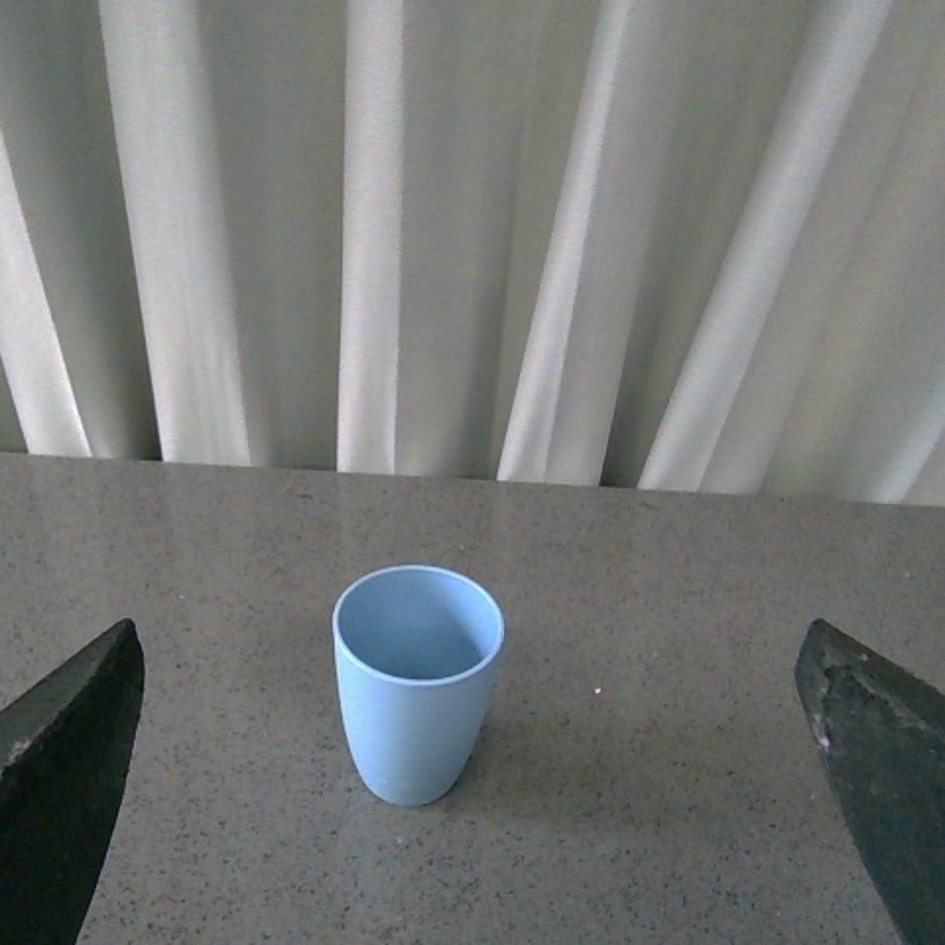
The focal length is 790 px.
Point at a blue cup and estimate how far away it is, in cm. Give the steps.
Location: (418, 630)
Opposite edges: (418, 566), (418, 804)
Size in the image = 804 − 566 = 238 px
Physical size ≈ 11.8 cm
Depth = focal length × physical size ÷ size in the image = 790 × 11.8 ÷ 238 = 39.2 cm
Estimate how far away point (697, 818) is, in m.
0.393
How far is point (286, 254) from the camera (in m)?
0.595
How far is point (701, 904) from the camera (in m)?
0.356
